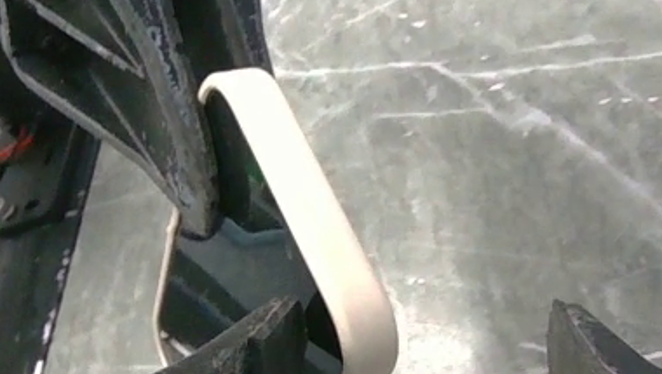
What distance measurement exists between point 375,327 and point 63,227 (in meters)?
0.35

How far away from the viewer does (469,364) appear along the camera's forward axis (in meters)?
0.27

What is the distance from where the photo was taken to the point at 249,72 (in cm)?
16.7

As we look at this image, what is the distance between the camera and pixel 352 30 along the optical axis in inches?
16.04

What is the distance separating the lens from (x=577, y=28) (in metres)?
0.33

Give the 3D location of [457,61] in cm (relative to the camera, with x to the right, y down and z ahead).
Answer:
(6.0, -5.9, 35.4)

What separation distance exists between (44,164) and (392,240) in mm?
248

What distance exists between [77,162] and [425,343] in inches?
10.65

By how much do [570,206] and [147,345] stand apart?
0.680 ft

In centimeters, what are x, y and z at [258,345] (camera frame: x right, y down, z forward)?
(-1.0, 2.4, 11.5)

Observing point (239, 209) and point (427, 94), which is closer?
point (239, 209)

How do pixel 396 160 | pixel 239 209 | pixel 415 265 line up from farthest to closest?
pixel 396 160 → pixel 415 265 → pixel 239 209

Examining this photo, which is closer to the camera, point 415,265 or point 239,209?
point 239,209

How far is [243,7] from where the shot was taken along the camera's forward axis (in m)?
0.18

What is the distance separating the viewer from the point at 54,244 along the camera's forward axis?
44.5 cm

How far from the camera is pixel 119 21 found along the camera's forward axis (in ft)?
0.62

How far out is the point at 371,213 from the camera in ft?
1.10

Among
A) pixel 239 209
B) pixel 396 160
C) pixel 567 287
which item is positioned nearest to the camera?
pixel 239 209

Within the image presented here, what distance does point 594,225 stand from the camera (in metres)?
0.27

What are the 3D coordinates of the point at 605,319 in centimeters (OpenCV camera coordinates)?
(9.6, 4.6, 25.2)

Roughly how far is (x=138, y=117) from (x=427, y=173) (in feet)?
0.52

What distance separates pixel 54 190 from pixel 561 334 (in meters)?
0.38

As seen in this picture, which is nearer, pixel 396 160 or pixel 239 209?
pixel 239 209
